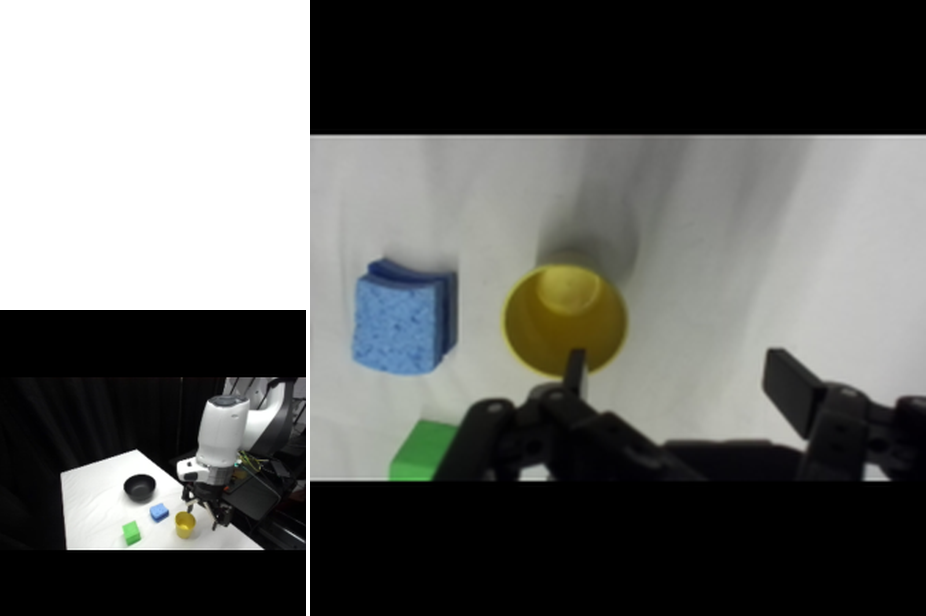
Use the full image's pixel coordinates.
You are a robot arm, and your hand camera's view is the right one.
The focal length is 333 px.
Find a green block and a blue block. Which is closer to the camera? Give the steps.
Green block: pixel (424, 452), depth ≈ 28.6 cm
Blue block: pixel (404, 317), depth ≈ 23.5 cm
Compare the depths: 23.5 < 28.6
Closer to the camera: blue block
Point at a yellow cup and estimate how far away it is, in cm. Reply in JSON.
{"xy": [567, 322], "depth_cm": 27.5}
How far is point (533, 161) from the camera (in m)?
0.242
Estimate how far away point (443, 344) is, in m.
0.260
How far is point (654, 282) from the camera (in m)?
0.282
